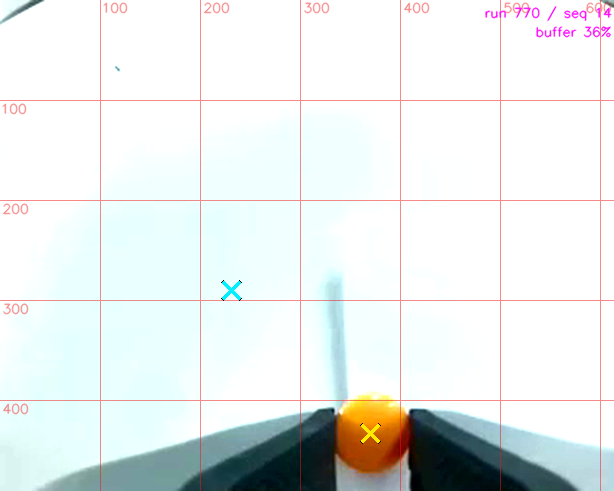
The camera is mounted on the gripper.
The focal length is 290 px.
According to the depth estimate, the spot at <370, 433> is 9.5 centimeters from the camera.
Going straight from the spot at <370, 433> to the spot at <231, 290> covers 8.4 centimeters.
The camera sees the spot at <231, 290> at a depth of 13.5 centimeters.
